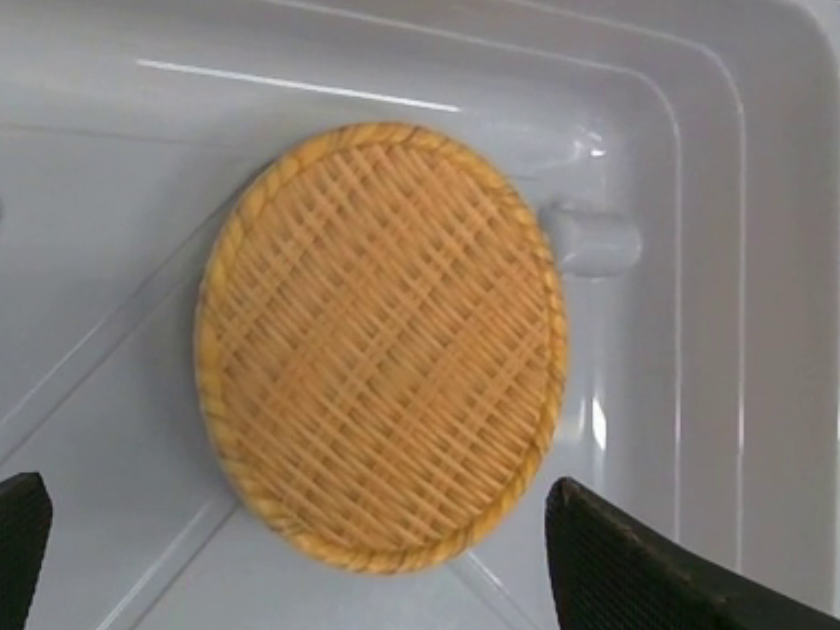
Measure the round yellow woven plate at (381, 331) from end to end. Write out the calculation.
True size ≈ 17.3 cm
Edge pixels: (381, 125), (381, 572)
Size in pixels = 572 − 125 = 447 px
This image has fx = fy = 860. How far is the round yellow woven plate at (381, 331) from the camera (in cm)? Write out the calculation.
Distance from the camera = focal length × true size / size in pixels = 860 × 17.3 / 447 = 33.3 cm
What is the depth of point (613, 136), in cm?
40.5
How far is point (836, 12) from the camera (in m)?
0.327
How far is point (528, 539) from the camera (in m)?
0.405
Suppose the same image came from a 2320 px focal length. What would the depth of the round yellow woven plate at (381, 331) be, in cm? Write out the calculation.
Distance from the camera = focal length × true size / size in pixels = 2320 × 17.3 / 447 = 89.8 cm
